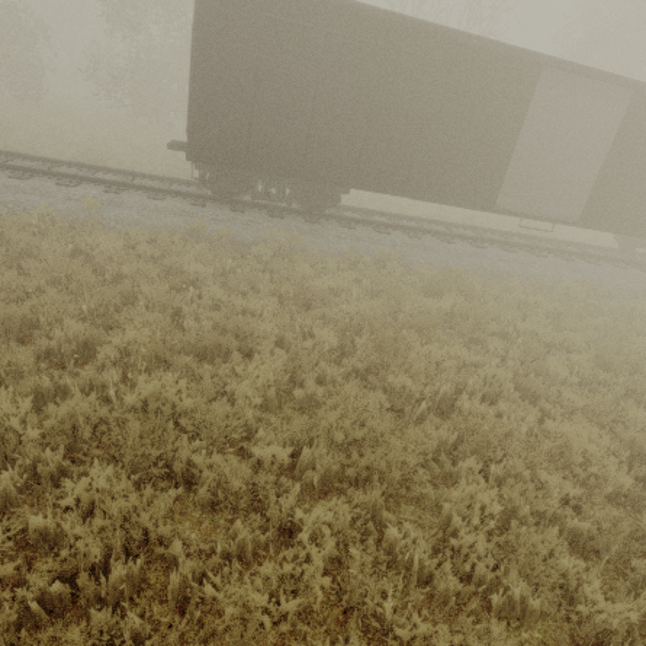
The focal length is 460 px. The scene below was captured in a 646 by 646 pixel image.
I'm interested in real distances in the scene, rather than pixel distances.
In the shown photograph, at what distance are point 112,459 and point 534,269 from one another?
12.2m

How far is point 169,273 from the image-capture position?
9115 millimetres

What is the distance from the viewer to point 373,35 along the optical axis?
10.2 meters

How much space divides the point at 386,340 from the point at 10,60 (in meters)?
27.3

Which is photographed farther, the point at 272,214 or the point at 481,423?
the point at 272,214

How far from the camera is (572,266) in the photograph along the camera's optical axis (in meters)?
14.1

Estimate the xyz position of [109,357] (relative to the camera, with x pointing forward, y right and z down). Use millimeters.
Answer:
(5857, -2688, 448)

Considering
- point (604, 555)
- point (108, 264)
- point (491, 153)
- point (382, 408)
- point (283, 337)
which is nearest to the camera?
point (604, 555)

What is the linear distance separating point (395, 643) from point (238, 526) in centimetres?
150

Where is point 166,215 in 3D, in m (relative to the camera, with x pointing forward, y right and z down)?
(10.97, -3.66, -2.49)

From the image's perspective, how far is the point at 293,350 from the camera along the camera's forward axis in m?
7.14

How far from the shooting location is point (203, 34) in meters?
9.64

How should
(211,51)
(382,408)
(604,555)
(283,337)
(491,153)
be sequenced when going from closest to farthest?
(604,555) → (382,408) → (283,337) → (211,51) → (491,153)

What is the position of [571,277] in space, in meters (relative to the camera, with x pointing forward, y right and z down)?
(13.20, 7.05, -1.26)

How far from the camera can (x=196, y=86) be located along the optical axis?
10.0 metres

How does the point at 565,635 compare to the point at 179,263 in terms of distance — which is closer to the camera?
the point at 565,635

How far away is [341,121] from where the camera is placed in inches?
428

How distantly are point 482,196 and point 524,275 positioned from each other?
243 centimetres

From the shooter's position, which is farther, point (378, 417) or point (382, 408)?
point (382, 408)

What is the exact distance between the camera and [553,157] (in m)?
15.8

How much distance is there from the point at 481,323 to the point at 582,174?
10447 mm

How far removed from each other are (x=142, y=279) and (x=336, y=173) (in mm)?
5720

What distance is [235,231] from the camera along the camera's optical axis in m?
11.0
